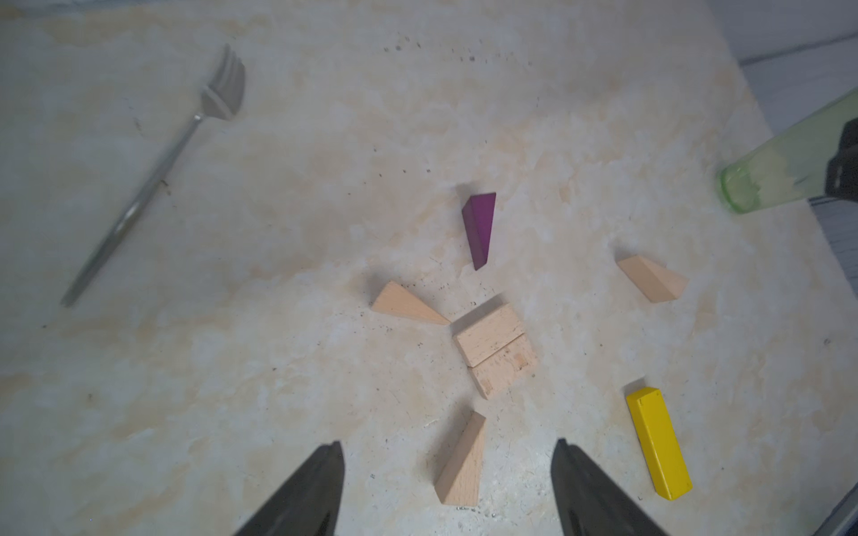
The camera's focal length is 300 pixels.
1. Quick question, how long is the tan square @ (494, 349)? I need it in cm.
5.9 centimeters
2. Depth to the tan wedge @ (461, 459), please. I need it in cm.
22.7 centimeters
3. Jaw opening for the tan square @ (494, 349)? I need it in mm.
29 millimeters
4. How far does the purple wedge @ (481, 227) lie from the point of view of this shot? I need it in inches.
10.1 inches
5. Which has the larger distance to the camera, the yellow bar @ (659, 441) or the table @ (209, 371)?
the yellow bar
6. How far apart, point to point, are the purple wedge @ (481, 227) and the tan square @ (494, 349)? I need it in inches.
3.9 inches
